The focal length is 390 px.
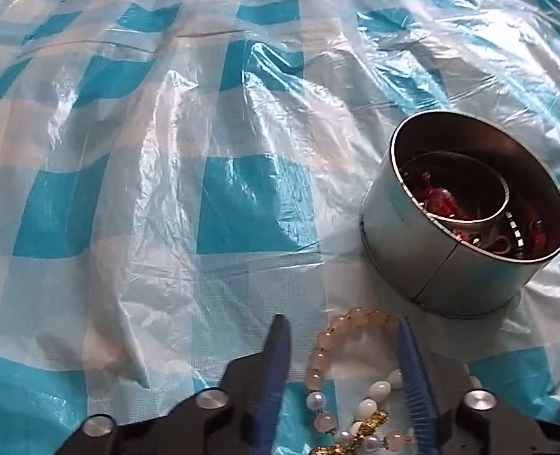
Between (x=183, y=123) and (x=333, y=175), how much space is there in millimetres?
89

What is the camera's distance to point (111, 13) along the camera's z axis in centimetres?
29.8

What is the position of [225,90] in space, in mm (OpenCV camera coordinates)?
(-36, -84, 229)

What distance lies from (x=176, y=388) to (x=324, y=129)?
161 mm

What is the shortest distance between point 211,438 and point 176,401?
0.194 ft

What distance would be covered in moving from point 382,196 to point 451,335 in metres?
0.072

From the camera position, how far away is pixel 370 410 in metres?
0.135

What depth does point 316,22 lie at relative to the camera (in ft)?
0.948

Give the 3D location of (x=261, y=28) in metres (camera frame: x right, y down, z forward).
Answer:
(-0.020, -0.161, 0.287)

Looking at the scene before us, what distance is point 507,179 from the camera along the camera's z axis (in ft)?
0.615

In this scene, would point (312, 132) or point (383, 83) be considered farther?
point (383, 83)

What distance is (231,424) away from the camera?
7.5 cm

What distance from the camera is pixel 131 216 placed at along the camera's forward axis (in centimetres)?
17.1

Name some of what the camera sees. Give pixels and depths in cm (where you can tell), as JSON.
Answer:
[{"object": "pale pink bead bracelet", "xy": [328, 354]}, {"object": "blue-checked plastic sheet", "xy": [92, 209], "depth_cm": 17.7}, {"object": "round metal tin", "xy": [463, 222], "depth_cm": 16.1}]

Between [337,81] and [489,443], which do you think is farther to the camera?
[337,81]

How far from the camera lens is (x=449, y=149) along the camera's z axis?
19.8 cm

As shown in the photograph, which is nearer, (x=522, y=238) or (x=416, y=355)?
(x=416, y=355)

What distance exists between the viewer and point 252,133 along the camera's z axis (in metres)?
0.209
